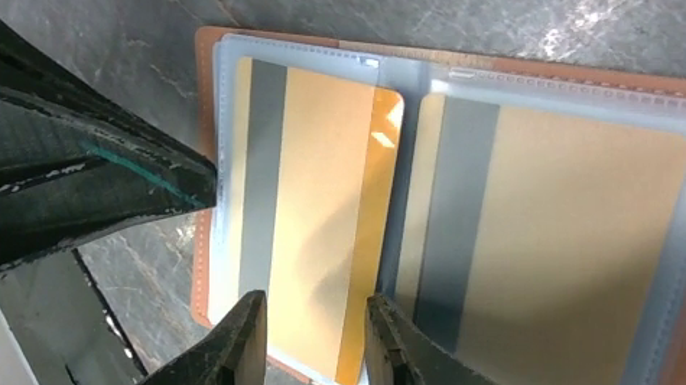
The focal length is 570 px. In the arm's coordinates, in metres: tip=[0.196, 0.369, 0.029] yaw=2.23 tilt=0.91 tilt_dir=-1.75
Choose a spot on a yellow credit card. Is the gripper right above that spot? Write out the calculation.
Yellow credit card: pixel (311, 208)
Spot straight below the gripper: (341, 293)
Gap right in the picture ≈ -0.011 m
Gap up in the picture ≈ 0.022 m
Picture right, in the arm's axes = (cos(yaw), sin(yaw)) = (cos(2.23), sin(2.23)) = (-0.612, 0.790)
Picture up, in the arm's axes = (-sin(yaw), cos(yaw)) = (-0.790, -0.612)
Move = gap right · picture right + gap up · picture up = -0.011 · (-0.612, 0.790) + 0.022 · (-0.790, -0.612) = (-0.011, -0.022) m
Goal = tip + move = (0.196, 0.369) + (-0.011, -0.022) = (0.185, 0.347) m
Length of the move = √((-0.011)² + (-0.022)²) = 0.025 m
Lined up (within 0.02 m)? 0.025 ≥ 0.02, so no
